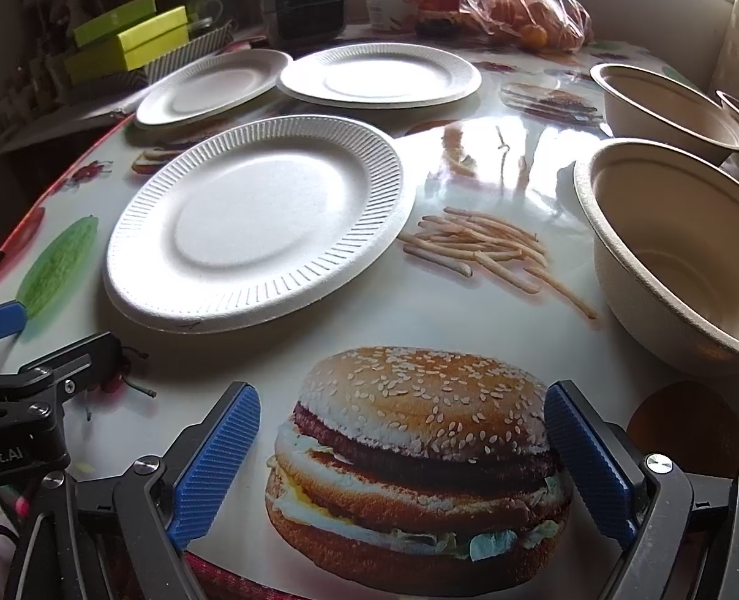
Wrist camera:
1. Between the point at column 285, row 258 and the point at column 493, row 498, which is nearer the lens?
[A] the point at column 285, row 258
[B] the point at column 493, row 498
[B] the point at column 493, row 498
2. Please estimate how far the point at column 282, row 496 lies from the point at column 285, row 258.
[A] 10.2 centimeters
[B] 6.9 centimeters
[A] 10.2 centimeters
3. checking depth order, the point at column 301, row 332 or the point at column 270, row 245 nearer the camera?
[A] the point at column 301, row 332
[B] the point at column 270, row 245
[A] the point at column 301, row 332
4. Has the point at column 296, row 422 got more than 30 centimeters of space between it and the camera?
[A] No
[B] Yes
[A] No
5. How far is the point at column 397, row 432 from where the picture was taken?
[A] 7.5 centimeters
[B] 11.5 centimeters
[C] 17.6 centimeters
[B] 11.5 centimeters
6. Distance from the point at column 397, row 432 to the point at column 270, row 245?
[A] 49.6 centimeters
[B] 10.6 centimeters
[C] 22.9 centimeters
[B] 10.6 centimeters
